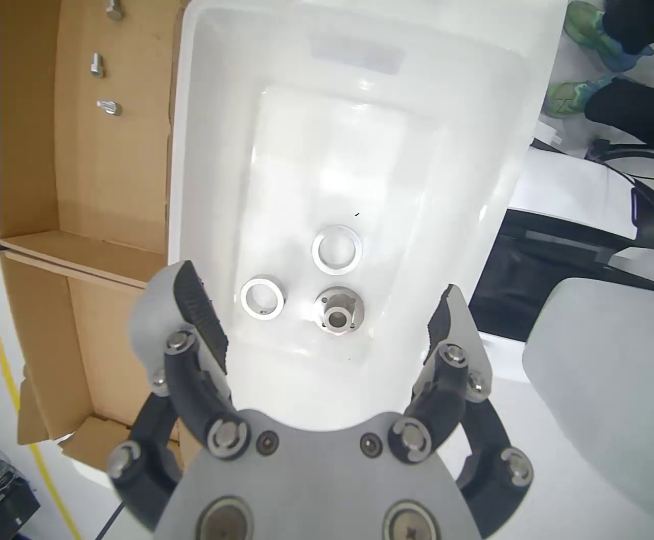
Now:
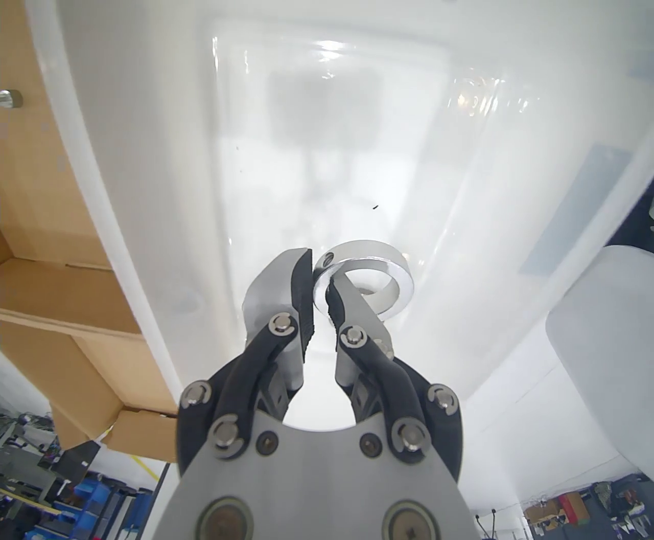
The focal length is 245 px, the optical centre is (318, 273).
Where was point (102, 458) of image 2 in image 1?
[40, 521]
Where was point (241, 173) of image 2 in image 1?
[263, 181]
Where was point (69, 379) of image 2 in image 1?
[55, 361]
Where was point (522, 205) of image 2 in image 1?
[470, 223]
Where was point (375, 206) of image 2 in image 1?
[356, 214]
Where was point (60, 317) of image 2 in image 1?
[90, 266]
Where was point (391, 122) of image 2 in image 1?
[369, 156]
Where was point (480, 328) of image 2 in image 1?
hidden
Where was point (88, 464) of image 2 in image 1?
[24, 521]
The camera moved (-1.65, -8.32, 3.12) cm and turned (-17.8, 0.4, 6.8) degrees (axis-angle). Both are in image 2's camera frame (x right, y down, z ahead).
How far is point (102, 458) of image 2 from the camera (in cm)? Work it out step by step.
In image 1: (40, 521)
Lens distortion: too large to triangulate
Depth by eye ≈ 309.9 cm
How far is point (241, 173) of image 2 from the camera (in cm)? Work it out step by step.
In image 1: (263, 181)
Lens distortion: small
With the camera's turn undone = (263, 181) rotated by (17.8, -0.4, -6.8) degrees = (233, 88)
Shift in y = 88 - 173 = -85 px
Pixels from centre = 88 - 273 = -185 px
Depth = (focal length · move down - pixels from centre · move ahead) / shift = (245 · (-8.32) - (-185) · 3.12) / (-85) = (-2038.4 - (-577.2)) / (-85) = -1461.2 / (-85) = 17.2 cm
